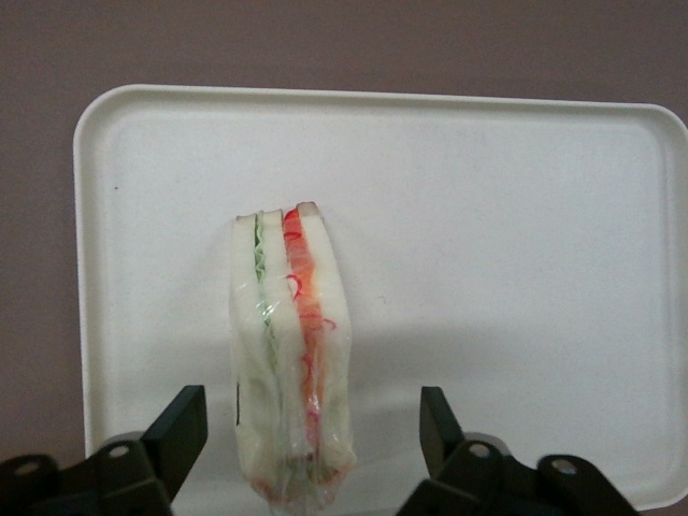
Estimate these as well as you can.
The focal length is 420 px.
(1) At what distance from the camera does the spot at (292, 125) appear? Measure in metres. Leave out the unit.
Solution: 0.242
(2) How far does the camera sit from the spot at (214, 364)? Measure in metres. Leave out the unit.
Solution: 0.234
(3) Find the distance between the spot at (258, 415) and the camera. Measure in metres. Leave out the unit.
Solution: 0.156
(4) Depth reading at the spot at (19, 297)? Measure in metres. Leave out the unit.
Solution: 0.219
(5) Give me the direct distance from the spot at (235, 287) to the spot at (528, 62). Measure in metres. Leave out the unit.
Solution: 0.235
